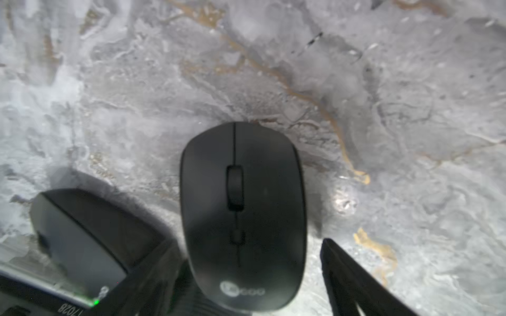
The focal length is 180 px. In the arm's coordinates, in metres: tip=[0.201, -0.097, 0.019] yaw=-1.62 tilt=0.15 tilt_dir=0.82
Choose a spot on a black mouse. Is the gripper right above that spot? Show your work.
Black mouse: at (230, 269)
Spot straight below the gripper: (250, 251)
Offset right in the image ≈ -0.007 m
Offset up in the image ≈ 0.012 m (measured parallel to the ground, though from here the point appears below the landing spot)
Image right, in the arm's axes = (cos(yaw), sin(yaw)) = (cos(-1.62), sin(-1.62)) = (-0.049, -0.999)
Image up, in the arm's axes = (-sin(yaw), cos(yaw)) = (0.999, -0.049)
Move = offset right × image right + offset up × image up = -0.007 × (-0.049, -0.999) + 0.012 × (0.999, -0.049) = (0.012, 0.006) m
Goal = tip + move = (0.201, -0.097) + (0.012, 0.006) = (0.213, -0.091) m
Length of the move = √(0.012² + 0.006²) = 0.013 m
Lined up (within 0.02 m)? 0.013 < 0.02, so yes
